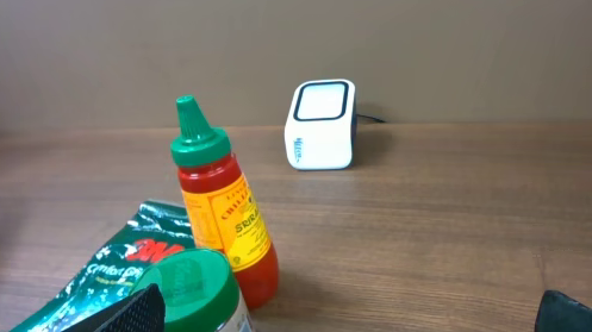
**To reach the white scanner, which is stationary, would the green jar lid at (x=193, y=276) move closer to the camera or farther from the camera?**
Farther.

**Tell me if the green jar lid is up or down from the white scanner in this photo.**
Down.

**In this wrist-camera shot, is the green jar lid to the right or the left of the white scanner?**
Left.

